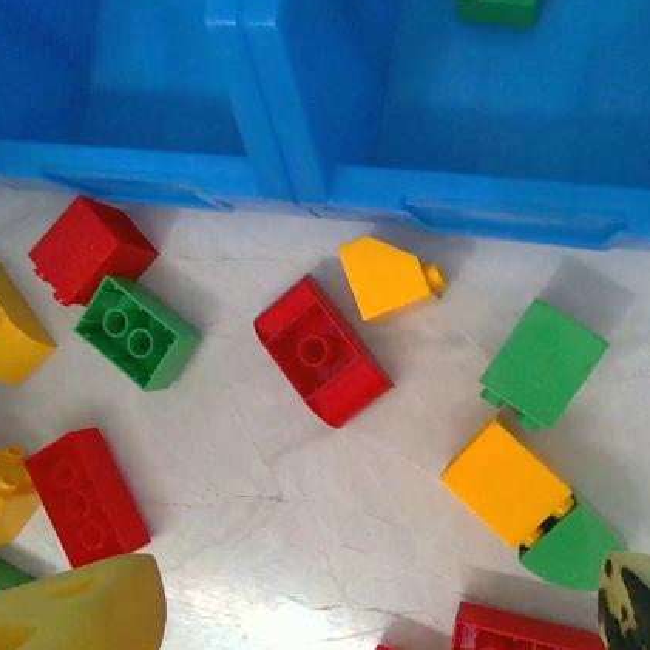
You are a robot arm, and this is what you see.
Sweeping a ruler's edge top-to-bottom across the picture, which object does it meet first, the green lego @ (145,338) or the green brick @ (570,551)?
the green lego
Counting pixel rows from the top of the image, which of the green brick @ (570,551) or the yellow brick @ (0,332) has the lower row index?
the yellow brick
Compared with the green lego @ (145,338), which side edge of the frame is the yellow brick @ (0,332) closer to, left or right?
left
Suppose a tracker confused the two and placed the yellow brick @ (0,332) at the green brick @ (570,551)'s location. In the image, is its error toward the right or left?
right
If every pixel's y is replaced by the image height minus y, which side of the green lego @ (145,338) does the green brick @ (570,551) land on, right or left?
right
